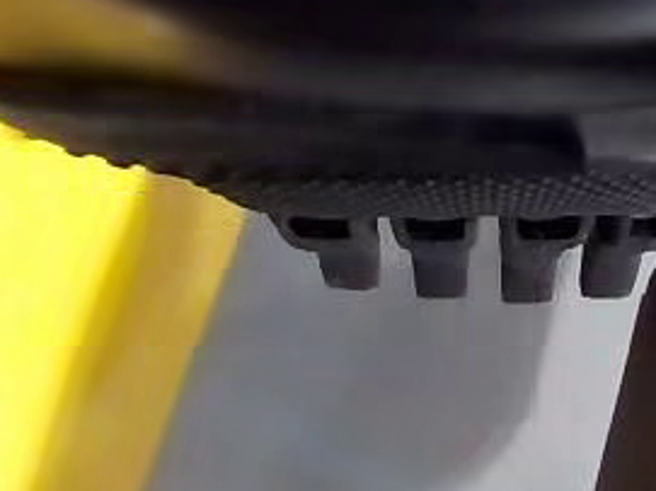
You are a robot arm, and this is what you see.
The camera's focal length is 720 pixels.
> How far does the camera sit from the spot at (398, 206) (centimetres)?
8.6 cm.
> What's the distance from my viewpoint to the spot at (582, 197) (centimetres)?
7.6 cm.
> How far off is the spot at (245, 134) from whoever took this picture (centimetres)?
6.5 cm.
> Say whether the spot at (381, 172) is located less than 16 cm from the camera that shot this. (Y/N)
Y.
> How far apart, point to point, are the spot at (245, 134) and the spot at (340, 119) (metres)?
0.009 m.
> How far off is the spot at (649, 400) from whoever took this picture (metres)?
0.061 m.
